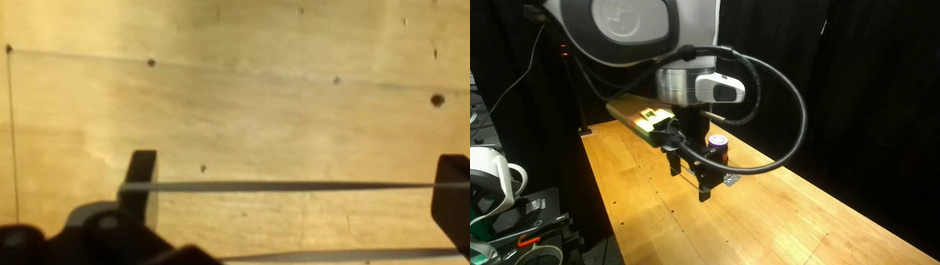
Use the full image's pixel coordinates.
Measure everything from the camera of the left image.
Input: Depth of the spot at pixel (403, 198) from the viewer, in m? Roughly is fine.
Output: 0.42
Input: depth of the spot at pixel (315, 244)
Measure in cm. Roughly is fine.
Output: 43
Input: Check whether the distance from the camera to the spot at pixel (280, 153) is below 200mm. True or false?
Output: False.
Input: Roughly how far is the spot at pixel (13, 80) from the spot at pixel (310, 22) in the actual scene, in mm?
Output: 222
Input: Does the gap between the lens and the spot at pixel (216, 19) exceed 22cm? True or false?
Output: True.
